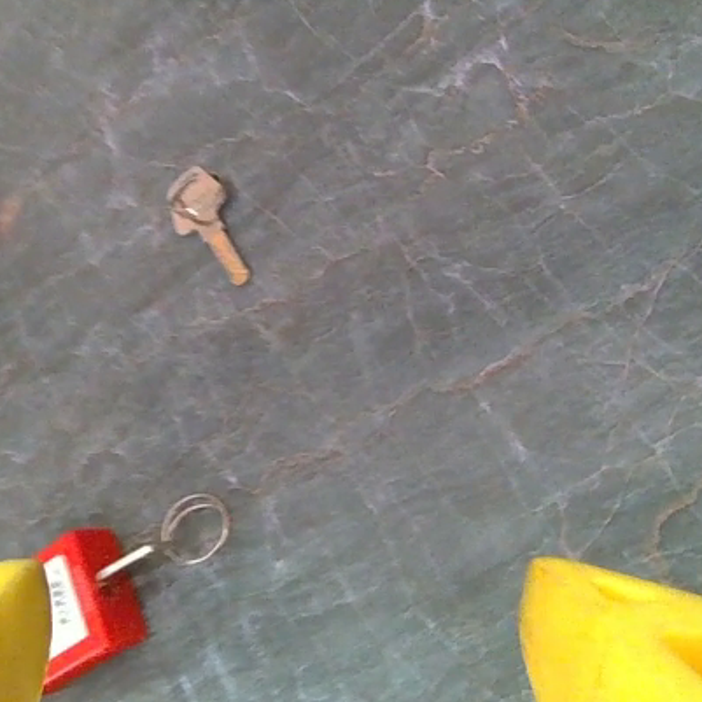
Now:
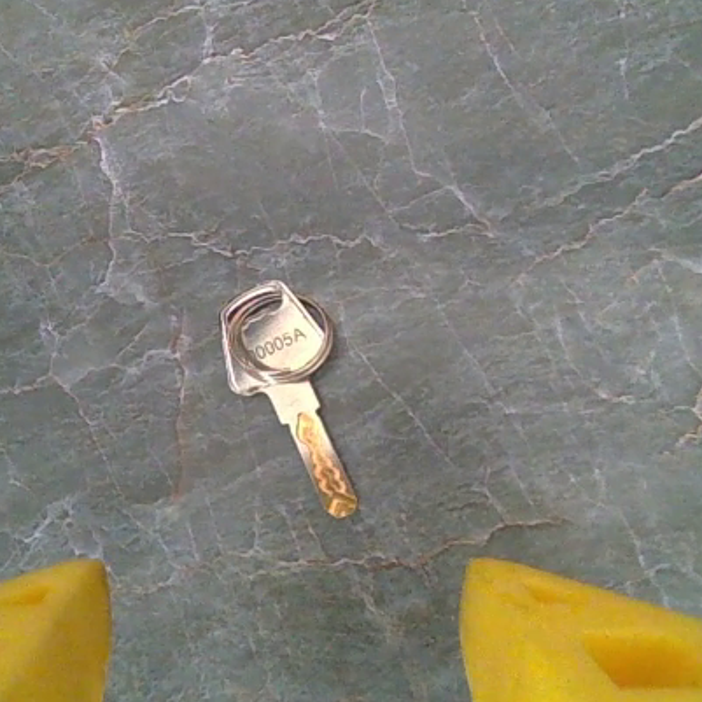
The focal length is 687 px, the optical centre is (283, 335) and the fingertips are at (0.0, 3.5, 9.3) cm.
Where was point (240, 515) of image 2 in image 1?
[189, 302]
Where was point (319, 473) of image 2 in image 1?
[227, 264]
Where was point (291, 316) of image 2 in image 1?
[205, 183]
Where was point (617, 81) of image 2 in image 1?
[367, 8]
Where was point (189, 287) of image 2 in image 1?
[156, 189]
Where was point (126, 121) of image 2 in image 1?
[118, 115]
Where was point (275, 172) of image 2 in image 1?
[194, 115]
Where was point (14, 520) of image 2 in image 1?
[72, 344]
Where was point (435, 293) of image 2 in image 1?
[281, 149]
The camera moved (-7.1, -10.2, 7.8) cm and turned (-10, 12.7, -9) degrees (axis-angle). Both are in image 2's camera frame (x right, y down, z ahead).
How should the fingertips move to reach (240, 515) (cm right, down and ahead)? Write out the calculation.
Same point in image 1: (189, 302)
Lens distortion: small
With the camera's turn undone = (189, 302) rotated by (10, -12.7, 9) degrees = (39, 146)
Disparity in y = 146 - 515 = -369 px
Pixels from centre = 146 - 335 = -189 px
Depth = (focal length · move down - pixels from centre · move ahead) / disparity = (687 · (-10.2) - (-189) · 7.8) / (-369) = (-7007.4 - (-1474.2)) / (-369) = -5533.2 / (-369) = 15.0 cm
Right of the camera = (x - centre x) · depth / focal length = (240 - 283) · 15.0 / 687 = -0.9 cm
Down from the camera = (y - centre y) · depth / focal length = (515 - 335) · 15.0 / 687 = 3.9 cm
Offset = (right, down, depth) - fingertips = (-0.9, 3.9, 15.0) - (0.0, 3.5, 9.3) = (-0.9, 0.4, 5.7) cm
Is that point where the fingertips would close? no
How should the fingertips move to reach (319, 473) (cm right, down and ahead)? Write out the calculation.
Same point in image 1: (227, 264)
Lens distortion: small
With the camera's turn undone = (227, 264) rotated by (10, -12.7, 9) degrees = (86, 112)
Disparity in y = 112 - 473 = -361 px
Pixels from centre = 112 - 335 = -223 px
Depth = (focal length · move down - pixels from centre · move ahead) / disparity = (687 · (-10.2) - (-223) · 7.8) / (-361) = (-7007.4 - (-1739.4)) / (-361) = -5268 / (-361) = 14.6 cm
Right of the camera = (x - centre x) · depth / focal length = (319 - 283) · 14.6 / 687 = 0.8 cm
Down from the camera = (y - centre y) · depth / focal length = (473 - 335) · 14.6 / 687 = 2.9 cm
Offset = (right, down, depth) - fingertips = (0.8, 2.9, 14.6) - (0.0, 3.5, 9.3) = (0.8, -0.6, 5.3) cm
Is that point where the fingertips would close? no
